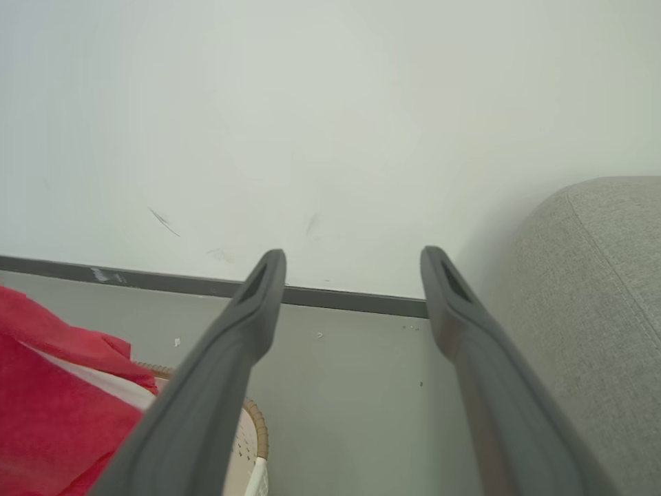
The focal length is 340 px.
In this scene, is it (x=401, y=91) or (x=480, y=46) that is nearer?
(x=480, y=46)

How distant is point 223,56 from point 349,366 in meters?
0.466

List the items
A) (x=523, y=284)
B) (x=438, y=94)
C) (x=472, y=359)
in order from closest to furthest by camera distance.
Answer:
(x=472, y=359) → (x=523, y=284) → (x=438, y=94)

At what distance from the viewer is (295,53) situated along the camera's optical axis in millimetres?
367

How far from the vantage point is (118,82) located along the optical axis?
1.402ft

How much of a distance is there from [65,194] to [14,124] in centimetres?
12.4

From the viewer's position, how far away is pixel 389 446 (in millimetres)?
460

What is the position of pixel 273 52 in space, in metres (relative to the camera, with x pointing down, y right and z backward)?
(-0.215, -0.063, -0.370)

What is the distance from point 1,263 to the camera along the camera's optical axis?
74.0 centimetres

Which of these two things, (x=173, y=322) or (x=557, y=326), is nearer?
(x=557, y=326)

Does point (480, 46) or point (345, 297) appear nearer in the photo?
point (480, 46)

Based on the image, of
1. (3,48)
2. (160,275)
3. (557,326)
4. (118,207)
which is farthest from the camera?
(160,275)

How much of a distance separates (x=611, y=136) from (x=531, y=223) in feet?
0.437

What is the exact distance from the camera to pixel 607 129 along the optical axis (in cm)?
35.2

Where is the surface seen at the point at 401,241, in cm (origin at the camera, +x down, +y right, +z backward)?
(-1.0, 10.6, -50.9)

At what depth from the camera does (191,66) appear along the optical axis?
39.7cm

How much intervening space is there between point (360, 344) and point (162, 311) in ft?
1.237

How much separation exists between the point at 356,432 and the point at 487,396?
46.9 centimetres

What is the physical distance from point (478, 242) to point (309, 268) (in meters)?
0.268

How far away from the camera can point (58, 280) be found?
0.720 m

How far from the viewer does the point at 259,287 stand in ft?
0.297

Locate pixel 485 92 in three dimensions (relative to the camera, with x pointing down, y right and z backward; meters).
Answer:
(-0.164, 0.163, -0.355)

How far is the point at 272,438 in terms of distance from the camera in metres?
0.470
